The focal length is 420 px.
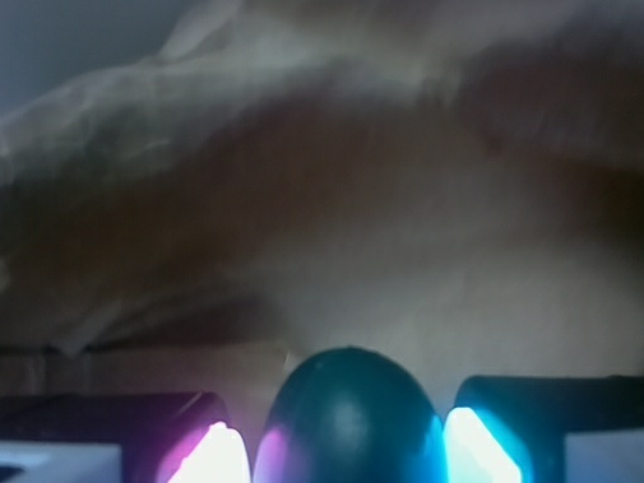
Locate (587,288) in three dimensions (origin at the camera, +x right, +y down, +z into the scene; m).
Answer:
(0.094, 0.016, 0.145)

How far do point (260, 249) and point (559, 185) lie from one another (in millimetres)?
107

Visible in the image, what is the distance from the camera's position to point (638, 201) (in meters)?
0.141

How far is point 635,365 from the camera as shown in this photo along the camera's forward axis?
0.134 m

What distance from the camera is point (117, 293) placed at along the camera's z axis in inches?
6.03

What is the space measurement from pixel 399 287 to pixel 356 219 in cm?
3.0

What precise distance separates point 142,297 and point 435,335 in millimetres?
109

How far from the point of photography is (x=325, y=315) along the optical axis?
15.6 cm

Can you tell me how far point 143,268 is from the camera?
151mm

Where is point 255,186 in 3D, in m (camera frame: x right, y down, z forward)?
(-0.023, -0.019, 0.148)

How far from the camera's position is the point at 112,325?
0.157 metres

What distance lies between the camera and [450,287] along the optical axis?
0.153 meters

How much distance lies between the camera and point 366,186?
0.488 feet

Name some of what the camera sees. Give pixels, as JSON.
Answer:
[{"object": "pickle", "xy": [347, 456]}]
